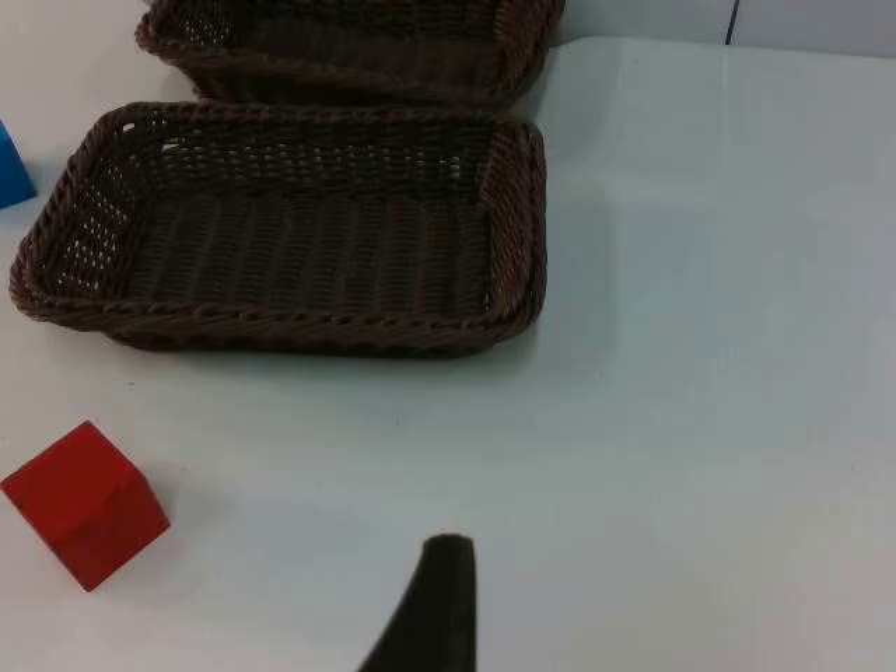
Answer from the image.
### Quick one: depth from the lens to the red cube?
In this image, the depth of the red cube is roughly 0.395 m.

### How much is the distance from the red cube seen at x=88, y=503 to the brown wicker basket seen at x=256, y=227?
The segment joining the red cube seen at x=88, y=503 and the brown wicker basket seen at x=256, y=227 has a length of 0.232 m.

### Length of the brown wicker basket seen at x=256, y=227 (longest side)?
Measured along its longest side, the brown wicker basket seen at x=256, y=227 is about 0.293 m.

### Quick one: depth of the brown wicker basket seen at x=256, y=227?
The camera sees the brown wicker basket seen at x=256, y=227 at a depth of 0.564 m.

